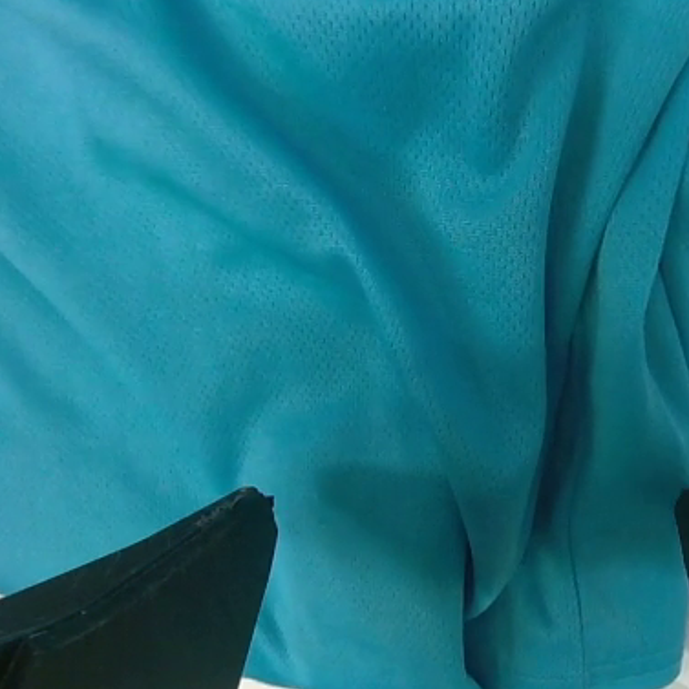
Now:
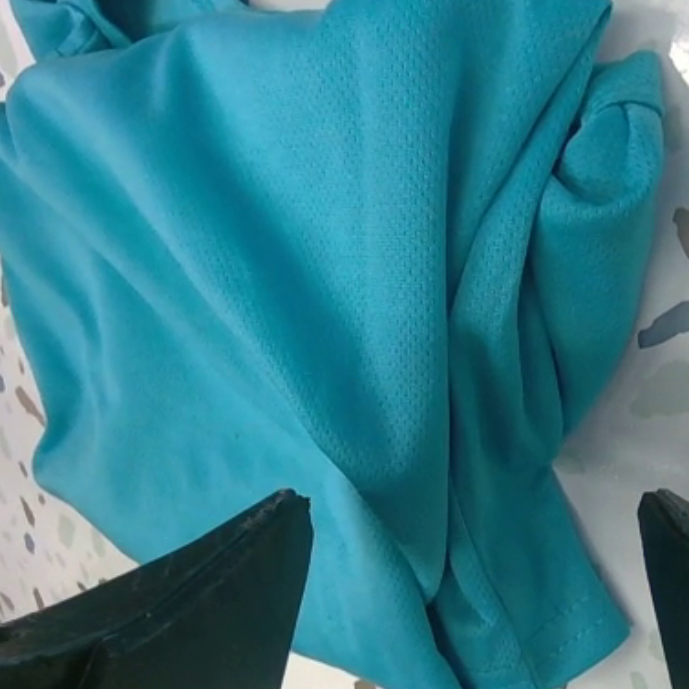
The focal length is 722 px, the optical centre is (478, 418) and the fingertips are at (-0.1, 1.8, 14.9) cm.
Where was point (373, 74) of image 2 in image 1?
[483, 34]
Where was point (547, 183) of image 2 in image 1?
[688, 155]
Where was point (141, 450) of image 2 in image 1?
[39, 463]
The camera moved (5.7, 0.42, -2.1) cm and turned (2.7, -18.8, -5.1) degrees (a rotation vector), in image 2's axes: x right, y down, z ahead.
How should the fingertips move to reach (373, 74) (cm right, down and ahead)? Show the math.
In image 1: (483, 34)
Lens distortion: small
With the camera's turn undone = (483, 34) rotated by (-2.7, 18.8, 5.1) degrees = (761, 66)
Shift in x = 761 − 373 = 388 px
Pixels from centre = 761 − 478 = 283 px
Depth = (focal length × move right − pixels from centre × move ahead) / shift = (722 × 5.7 − 283 × (-2.1)) / 388 = (4115.4 − (-594.3)) / 388 = 4709.7 / 388 = 12.1 cm
Right of the camera = (x − centre x) × depth / focal length = (373 − 478) × 12.1 / 722 = -1.8 cm
Down from the camera = (y − centre y) × depth / focal length = (74 − 418) × 12.1 / 722 = -5.8 cm
Offset = (right, down, depth) − fingertips = (-1.8, -5.8, 12.1) − (-0.1, 1.8, 14.9) = (-1.7, -7.6, -2.8) cm
Between the fingers? no
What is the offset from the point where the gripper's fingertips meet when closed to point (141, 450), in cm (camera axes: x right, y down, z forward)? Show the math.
In image 1: (39, 463)
Lens distortion: small
With the camera's turn undone = (39, 463) rotated by (-2.7, 18.8, 5.1) degrees = (314, 465)
Shift in x = 314 − 141 = 173 px
Pixels from centre = 314 − 478 = -164 px
Depth = (focal length × move right − pixels from centre × move ahead) / shift = (722 × 5.7 − (-164) × (-2.1)) / 173 = (4115.4 − 344.4) / 173 = 3771 / 173 = 21.8 cm
Right of the camera = (x − centre x) × depth / focal length = (141 − 478) × 21.8 / 722 = -10.2 cm
Down from the camera = (y − centre y) × depth / focal length = (450 − 418) × 21.8 / 722 = 1.0 cm
Offset = (right, down, depth) − fingertips = (-10.2, 1.0, 21.8) − (-0.1, 1.8, 14.9) = (-10.1, -0.8, 6.9) cm
Between the fingers? no
